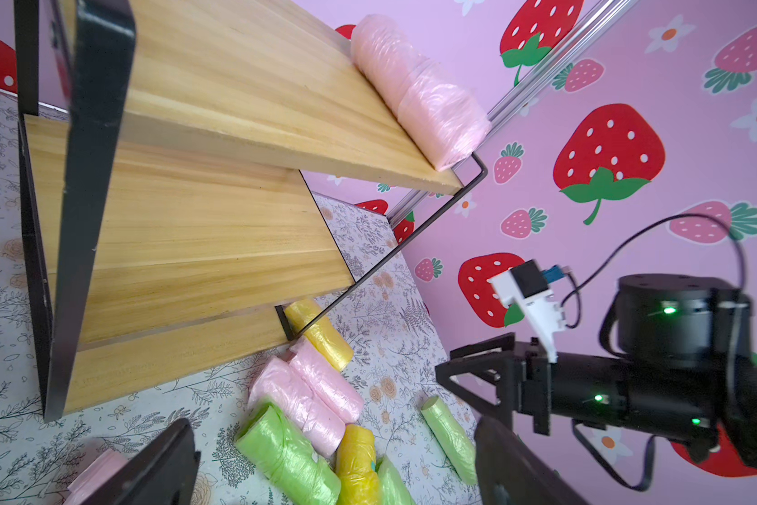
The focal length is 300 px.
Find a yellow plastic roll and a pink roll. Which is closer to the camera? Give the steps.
Yellow plastic roll: pixel (301, 311), depth ≈ 49.4 cm
Pink roll: pixel (437, 109), depth ≈ 24.6 cm
Comparison: 24.6 < 49.4
Closer to the camera: pink roll
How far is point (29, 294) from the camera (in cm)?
32.7
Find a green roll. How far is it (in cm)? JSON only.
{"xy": [271, 441], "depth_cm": 35.1}
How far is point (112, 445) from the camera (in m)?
0.30
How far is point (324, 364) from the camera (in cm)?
46.9
